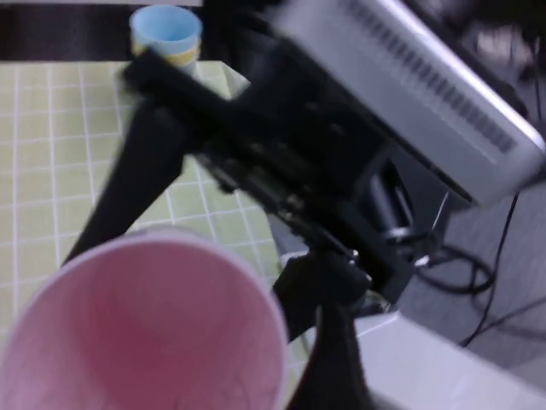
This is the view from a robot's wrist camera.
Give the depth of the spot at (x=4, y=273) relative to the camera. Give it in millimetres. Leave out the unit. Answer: 542
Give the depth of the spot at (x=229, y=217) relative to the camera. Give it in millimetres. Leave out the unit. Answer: 632
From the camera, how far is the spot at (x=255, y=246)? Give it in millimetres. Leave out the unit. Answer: 608
